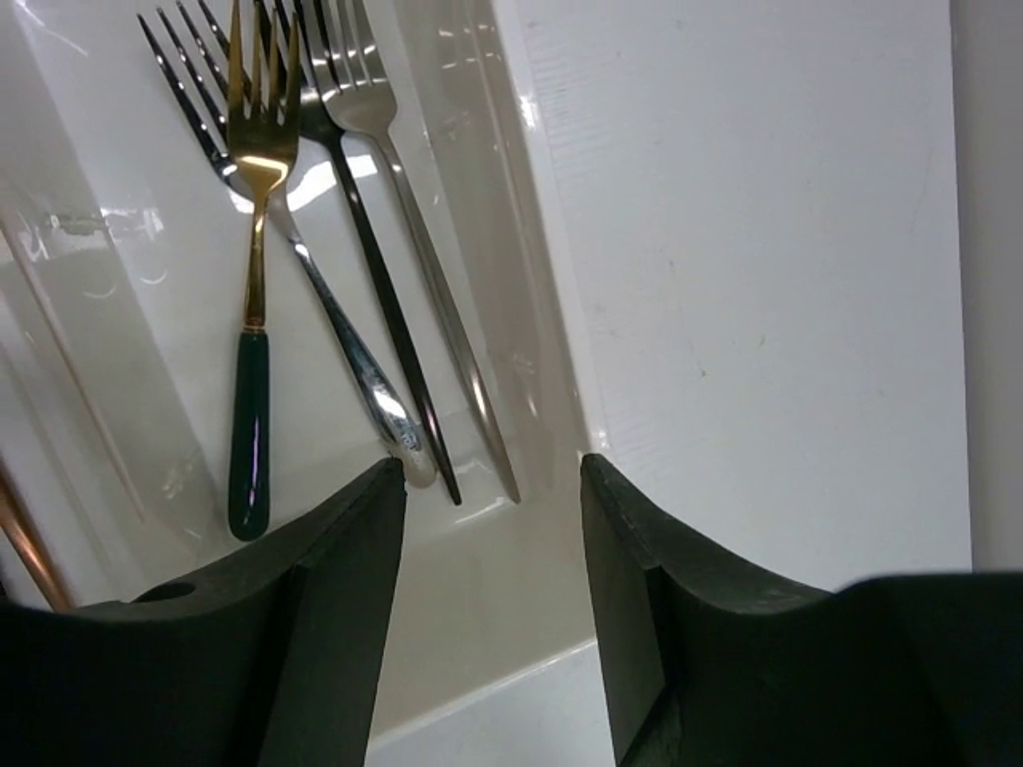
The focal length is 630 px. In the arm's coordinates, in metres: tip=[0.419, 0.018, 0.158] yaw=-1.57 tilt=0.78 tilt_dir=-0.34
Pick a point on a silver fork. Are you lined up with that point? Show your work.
Silver fork: pixel (400, 432)
Going straight down, the gripper lands at: (412, 395)
Error right in the picture ~ -0.005 m
Error up in the picture ~ -0.016 m
Picture right, in the arm's axes = (cos(yaw), sin(yaw)) = (cos(-1.57), sin(-1.57)) = (0.001, -1.000)
Picture up, in the arm's axes = (-sin(yaw), cos(yaw)) = (1.000, 0.001)
Move = error right * picture right + error up * picture up = -0.005 * (0.001, -1.000) + (-0.016) * (1.000, 0.001) = (-0.016, 0.005) m
Goal = tip + move = (0.419, 0.018) + (-0.016, 0.005) = (0.403, 0.023) m
Length of the move = sqrt((-0.016)**2 + 0.005**2) = 0.017 m
Lined up (within 0.02 m)? 0.017 < 0.02, so yes
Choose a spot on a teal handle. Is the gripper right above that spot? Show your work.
Teal handle: pixel (250, 432)
Going straight down, the gripper lands at: (412, 395)
Error right in the picture ~ -0.063 m
Error up in the picture ~ -0.009 m
Picture right, in the arm's axes = (cos(yaw), sin(yaw)) = (cos(-1.57), sin(-1.57)) = (0.001, -1.000)
Picture up, in the arm's axes = (-sin(yaw), cos(yaw)) = (1.000, 0.001)
Move = error right * picture right + error up * picture up = -0.063 * (0.001, -1.000) + (-0.009) * (1.000, 0.001) = (-0.009, 0.063) m
Goal = tip + move = (0.419, 0.018) + (-0.009, 0.063) = (0.410, 0.081) m
Length of the move = sqrt((-0.009)**2 + 0.063**2) = 0.064 m
Lined up (within 0.02 m)? 0.064 >= 0.02, so no
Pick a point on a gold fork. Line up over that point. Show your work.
Gold fork: pixel (261, 127)
Going straight down, the gripper lands at: (412, 395)
Error right in the picture ~ -0.051 m
Error up in the picture ~ 0.100 m
Picture right, in the arm's axes = (cos(yaw), sin(yaw)) = (cos(-1.57), sin(-1.57)) = (0.001, -1.000)
Picture up, in the arm's axes = (-sin(yaw), cos(yaw)) = (1.000, 0.001)
Move = error right * picture right + error up * picture up = -0.051 * (0.001, -1.000) + 0.100 * (1.000, 0.001) = (0.100, 0.051) m
Goal = tip + move = (0.419, 0.018) + (0.100, 0.051) = (0.519, 0.069) m
Length of the move = sqrt(0.100**2 + 0.051**2) = 0.112 m
Lined up already (within 0.02 m)? 0.112 >= 0.02, so no
